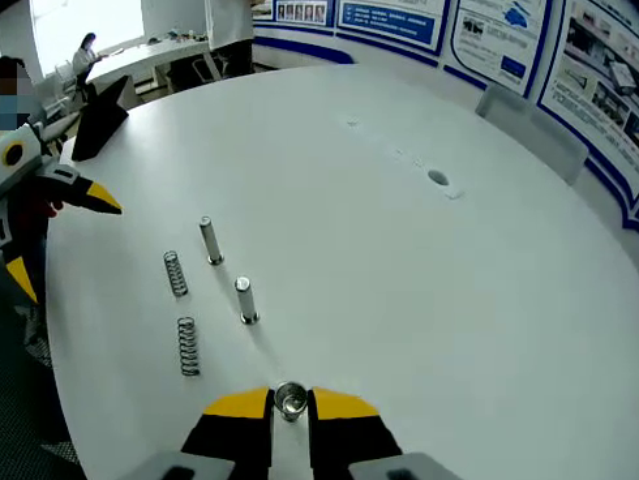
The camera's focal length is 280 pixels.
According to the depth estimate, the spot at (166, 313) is 231 mm from the camera.
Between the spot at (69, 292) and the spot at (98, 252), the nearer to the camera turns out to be the spot at (69, 292).
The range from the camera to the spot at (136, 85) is 2924 mm.
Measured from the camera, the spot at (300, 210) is 343 mm away.
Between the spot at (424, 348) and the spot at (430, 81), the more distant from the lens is the spot at (430, 81).
